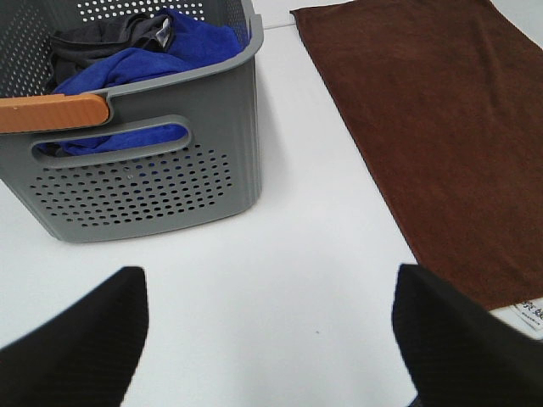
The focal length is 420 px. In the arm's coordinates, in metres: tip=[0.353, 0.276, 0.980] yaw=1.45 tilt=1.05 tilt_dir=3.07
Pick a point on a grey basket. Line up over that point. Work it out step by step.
Grey basket: at (170, 170)
Where the gripper would land: below the picture
Gap right in the picture ≈ -0.093 m
Gap up in the picture ≈ 0.187 m
Picture right, in the arm's axes = (cos(yaw), sin(yaw)) = (cos(1.45), sin(1.45)) = (0.121, 0.993)
Picture up, in the arm's axes = (-sin(yaw), cos(yaw)) = (-0.993, 0.121)
Move = gap right × picture right + gap up × picture up = -0.093 × (0.121, 0.993) + 0.187 × (-0.993, 0.121) = (-0.197, -0.070) m
Goal = tip + move = (0.353, 0.276) + (-0.197, -0.070) = (0.156, 0.206) m
Distance to move = √((-0.197)² + (-0.070)²) = 0.209 m
Lined up before moving (within 0.02 m)? 0.209 ≥ 0.02, so no
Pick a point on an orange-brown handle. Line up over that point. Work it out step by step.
Orange-brown handle: at (51, 113)
Where the gripper would land: below the picture
Gap right in the picture ≈ -0.152 m
Gap up in the picture ≈ 0.166 m
Picture right, in the arm's axes = (cos(yaw), sin(yaw)) = (cos(1.45), sin(1.45)) = (0.121, 0.993)
Picture up, in the arm's axes = (-sin(yaw), cos(yaw)) = (-0.993, 0.121)
Move = gap right × picture right + gap up × picture up = -0.152 × (0.121, 0.993) + 0.166 × (-0.993, 0.121) = (-0.183, -0.131) m
Goal = tip + move = (0.353, 0.276) + (-0.183, -0.131) = (0.170, 0.145) m
Distance to move = √((-0.183)² + (-0.131)²) = 0.225 m
Lined up before moving (within 0.02 m)? 0.225 ≥ 0.02, so no
